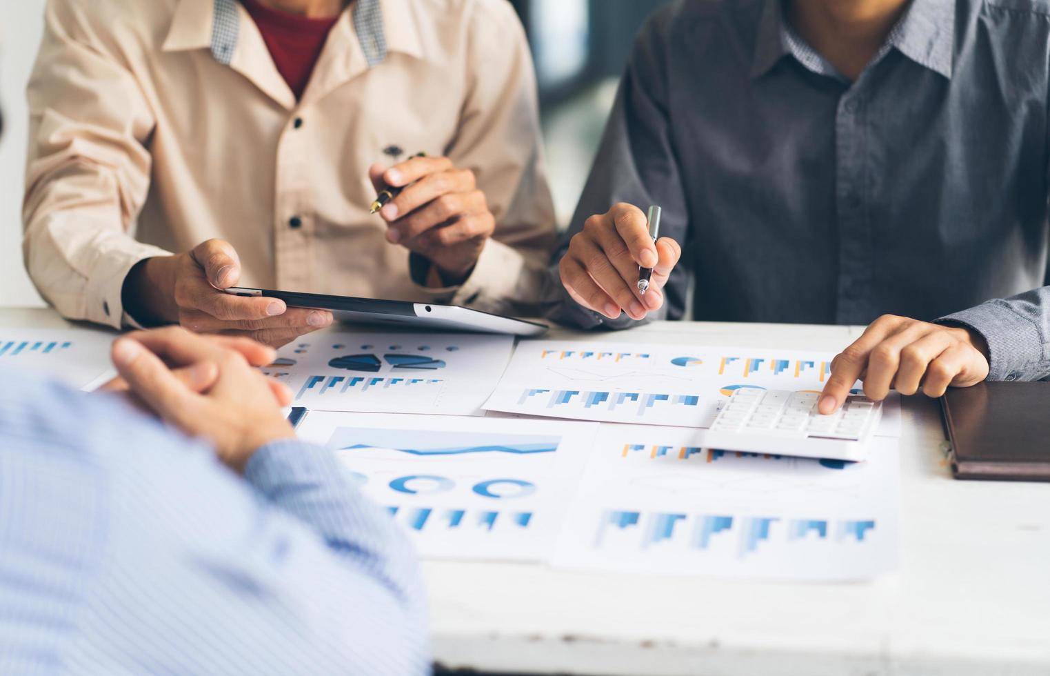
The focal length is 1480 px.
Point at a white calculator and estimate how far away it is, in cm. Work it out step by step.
Pixel: (795, 423)
Opposite edges: (715, 421), (877, 426)
Size in pixels = √((877 - 715)² + (426 - 421)²) = 162 px
Physical size ≈ 10.9 cm
Depth = focal length × physical size / size in pixels = 1480 × 10.9 / 162 = 99.6 cm
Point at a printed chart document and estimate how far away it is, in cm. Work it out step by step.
Pixel: (646, 379)
Opposite edges: (498, 385), (897, 404)
Size in pixels = √((897 - 498)² + (404 - 385)²) = 399 px
Physical size ≈ 30.4 cm
Depth = focal length × physical size / size in pixels = 1480 × 30.4 / 399 = 112.8 cm
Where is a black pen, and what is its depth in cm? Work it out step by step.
Pixel: (654, 236)
Opposite edges: (642, 294), (655, 206)
Size in pixels = √((655 - 642)² + (294 - 206)²) = 89 px
Physical size ≈ 6.9 cm
Depth = focal length × physical size / size in pixels = 1480 × 6.9 / 89 = 114.7 cm
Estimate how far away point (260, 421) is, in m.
0.87
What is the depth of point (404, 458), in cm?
99.0
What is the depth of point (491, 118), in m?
1.49
